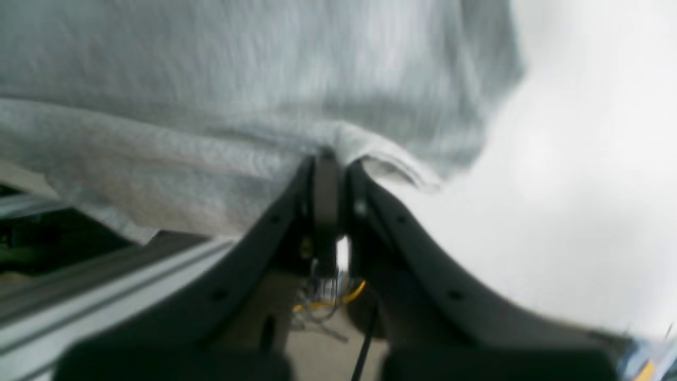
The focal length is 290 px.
Operator: Using depth, how far is the spot at [80, 322] from the spot at [163, 258], in cm? Just the number.
Robot: 8.2
Operator: the depth at the spot at [80, 322], in cm? Just the number.
Robot: 22.5
Operator: How far away from the viewer does the spot at [163, 258] sit, in cm? Just the number.
Robot: 29.6
Operator: distance from camera to the spot at [122, 266], in cm? Just the number.
Robot: 26.5
